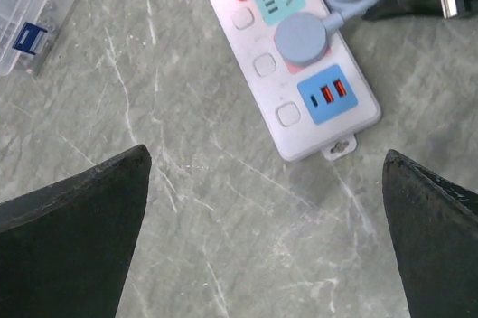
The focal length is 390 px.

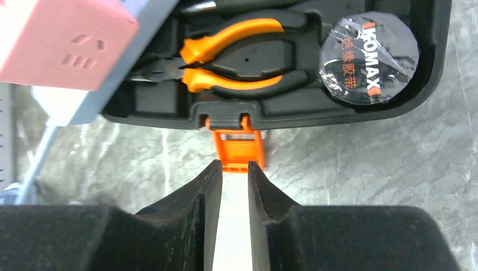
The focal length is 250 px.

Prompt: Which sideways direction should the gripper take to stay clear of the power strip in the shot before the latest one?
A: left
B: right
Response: A

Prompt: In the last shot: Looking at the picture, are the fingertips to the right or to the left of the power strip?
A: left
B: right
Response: B

